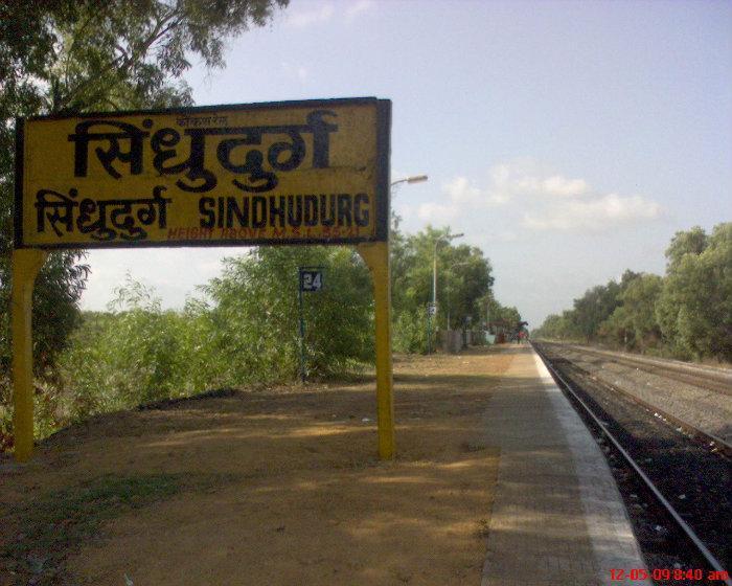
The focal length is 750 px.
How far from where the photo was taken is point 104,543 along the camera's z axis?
5.88 m

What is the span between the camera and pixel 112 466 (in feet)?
28.6

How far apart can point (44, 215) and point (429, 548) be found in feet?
22.0

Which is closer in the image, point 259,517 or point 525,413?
point 259,517

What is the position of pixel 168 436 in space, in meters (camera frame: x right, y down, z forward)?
(-2.85, 2.08, 10.86)

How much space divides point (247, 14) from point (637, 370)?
2627cm

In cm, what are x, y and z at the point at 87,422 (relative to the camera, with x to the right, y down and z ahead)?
(-462, 214, 1245)

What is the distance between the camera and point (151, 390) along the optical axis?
1995 centimetres

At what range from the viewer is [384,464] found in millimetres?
8594

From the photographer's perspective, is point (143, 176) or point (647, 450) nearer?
point (143, 176)

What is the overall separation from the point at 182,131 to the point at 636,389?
18.6 metres

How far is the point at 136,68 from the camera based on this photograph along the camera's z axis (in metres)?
14.3

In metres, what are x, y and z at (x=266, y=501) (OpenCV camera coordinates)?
(-0.93, 1.93, 6.96)

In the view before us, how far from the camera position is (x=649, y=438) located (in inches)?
516

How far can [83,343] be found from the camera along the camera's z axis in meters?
18.0

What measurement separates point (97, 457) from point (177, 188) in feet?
11.4

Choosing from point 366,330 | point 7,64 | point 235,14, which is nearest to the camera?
point 7,64

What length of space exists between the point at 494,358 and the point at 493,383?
21337 mm

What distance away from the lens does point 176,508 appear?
686cm

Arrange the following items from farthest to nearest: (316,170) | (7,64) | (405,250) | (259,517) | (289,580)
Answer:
(405,250) > (7,64) > (316,170) > (259,517) > (289,580)

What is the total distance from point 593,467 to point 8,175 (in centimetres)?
980

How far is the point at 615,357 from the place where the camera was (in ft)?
171

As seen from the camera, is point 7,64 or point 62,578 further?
point 7,64
